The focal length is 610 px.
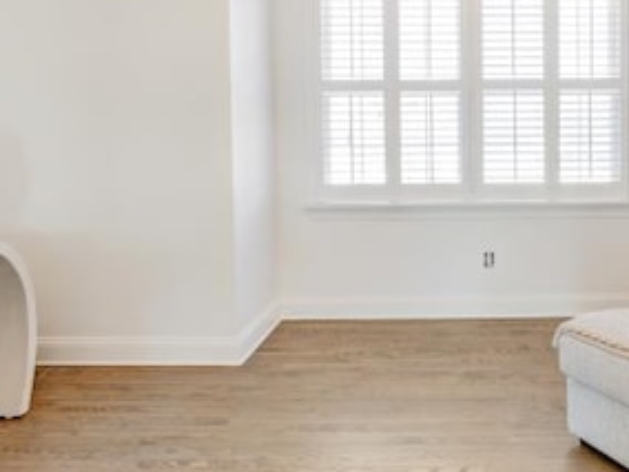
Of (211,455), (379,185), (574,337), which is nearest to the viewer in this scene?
(574,337)

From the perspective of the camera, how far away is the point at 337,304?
170 inches

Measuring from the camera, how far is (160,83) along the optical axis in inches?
139

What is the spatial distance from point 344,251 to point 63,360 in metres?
1.67

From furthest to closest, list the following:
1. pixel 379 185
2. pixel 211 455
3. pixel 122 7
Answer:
pixel 379 185 → pixel 122 7 → pixel 211 455

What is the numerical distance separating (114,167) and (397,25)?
6.27 ft

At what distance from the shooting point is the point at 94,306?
151 inches

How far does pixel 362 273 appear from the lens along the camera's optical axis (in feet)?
14.0

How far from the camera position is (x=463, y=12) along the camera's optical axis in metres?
3.82

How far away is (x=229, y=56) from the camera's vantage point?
11.3 ft

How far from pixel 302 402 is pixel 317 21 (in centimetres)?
239

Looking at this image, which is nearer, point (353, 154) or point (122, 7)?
point (122, 7)

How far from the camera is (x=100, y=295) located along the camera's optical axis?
381cm

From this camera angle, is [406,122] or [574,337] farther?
[406,122]

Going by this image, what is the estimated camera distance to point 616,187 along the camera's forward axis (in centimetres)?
379

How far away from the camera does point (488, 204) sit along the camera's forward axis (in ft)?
13.1

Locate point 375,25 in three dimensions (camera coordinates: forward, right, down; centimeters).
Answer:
(397, 41, -141)

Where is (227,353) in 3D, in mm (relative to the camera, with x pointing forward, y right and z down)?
(3695, -429, 617)

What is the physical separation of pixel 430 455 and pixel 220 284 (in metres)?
1.60

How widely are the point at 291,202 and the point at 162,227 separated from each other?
37.1 inches

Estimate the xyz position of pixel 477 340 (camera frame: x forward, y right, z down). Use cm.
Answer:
(368, 100, 62)

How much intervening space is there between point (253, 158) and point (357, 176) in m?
0.73

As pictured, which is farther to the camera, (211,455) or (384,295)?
(384,295)
